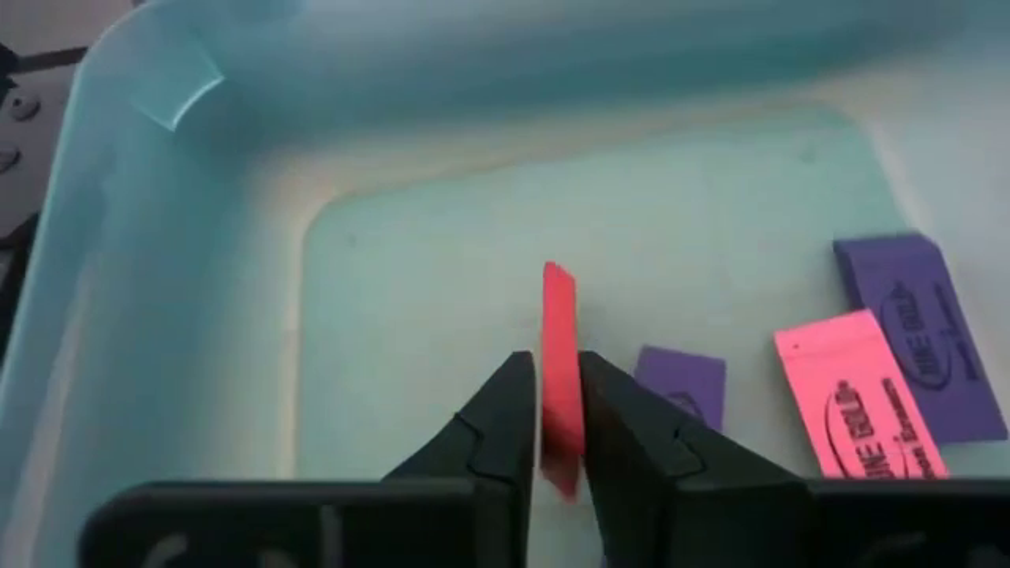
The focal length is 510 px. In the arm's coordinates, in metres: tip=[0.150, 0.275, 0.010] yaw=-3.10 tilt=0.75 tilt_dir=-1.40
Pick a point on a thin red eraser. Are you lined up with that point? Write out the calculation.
Thin red eraser: pixel (561, 363)
Where the gripper would land if lowered vertically: (556, 377)
Gap right in the picture ≈ 0.002 m
Gap up in the picture ≈ 0.000 m
Picture right, in the arm's axes = (cos(yaw), sin(yaw)) = (cos(-3.10), sin(-3.10)) = (-0.999, -0.042)
Picture up, in the arm's axes = (-sin(yaw), cos(yaw)) = (0.042, -0.999)
Move = gap right * picture right + gap up * picture up = 0.002 * (-0.999, -0.042) + 0.000 * (0.042, -0.999) = (-0.002, 0.000) m
Target = tip + move = (0.150, 0.275) + (-0.002, 0.000) = (0.148, 0.275) m
Length of the move = sqrt((-0.002)^2 + 0.000^2) = 0.002 m
Lined up (within 0.02 m)? 0.002 < 0.02, so yes
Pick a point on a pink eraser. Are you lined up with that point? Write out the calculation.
Pink eraser: pixel (851, 414)
Where the gripper would land if lowered vertically: (556, 377)
Gap right in the picture ≈ 0.062 m
Gap up in the picture ≈ -0.008 m
Picture right, in the arm's axes = (cos(yaw), sin(yaw)) = (cos(-3.10), sin(-3.10)) = (-0.999, -0.042)
Picture up, in the arm's axes = (-sin(yaw), cos(yaw)) = (0.042, -0.999)
Move = gap right * picture right + gap up * picture up = 0.062 * (-0.999, -0.042) + (-0.008) * (0.042, -0.999) = (-0.062, 0.005) m
Target = tip + move = (0.150, 0.275) + (-0.062, 0.005) = (0.088, 0.280) m
Length of the move = sqrt((-0.062)^2 + 0.005^2) = 0.062 m
Lined up (within 0.02 m)? 0.062 >= 0.02, so no
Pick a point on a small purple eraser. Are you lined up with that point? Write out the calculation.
Small purple eraser: pixel (682, 387)
Where the gripper would land if lowered vertically: (556, 377)
Gap right in the picture ≈ 0.028 m
Gap up in the picture ≈ -0.001 m
Picture right, in the arm's axes = (cos(yaw), sin(yaw)) = (cos(-3.10), sin(-3.10)) = (-0.999, -0.042)
Picture up, in the arm's axes = (-sin(yaw), cos(yaw)) = (0.042, -0.999)
Move = gap right * picture right + gap up * picture up = 0.028 * (-0.999, -0.042) + (-0.001) * (0.042, -0.999) = (-0.028, 0.000) m
Target = tip + move = (0.150, 0.275) + (-0.028, 0.000) = (0.122, 0.275) m
Length of the move = sqrt((-0.028)^2 + 0.000^2) = 0.028 m
Lined up (within 0.02 m)? 0.028 >= 0.02, so no
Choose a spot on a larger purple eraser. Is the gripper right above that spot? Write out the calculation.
Larger purple eraser: pixel (919, 322)
Where the gripper would land if lowered vertically: (556, 377)
Gap right in the picture ≈ 0.081 m
Gap up in the picture ≈ 0.012 m
Picture right, in the arm's axes = (cos(yaw), sin(yaw)) = (cos(-3.10), sin(-3.10)) = (-0.999, -0.042)
Picture up, in the arm's axes = (-sin(yaw), cos(yaw)) = (0.042, -0.999)
Move = gap right * picture right + gap up * picture up = 0.081 * (-0.999, -0.042) + 0.012 * (0.042, -0.999) = (-0.080, -0.015) m
Target = tip + move = (0.150, 0.275) + (-0.080, -0.015) = (0.070, 0.260) m
Length of the move = sqrt((-0.080)^2 + (-0.015)^2) = 0.081 m
Lined up (within 0.02 m)? 0.081 >= 0.02, so no
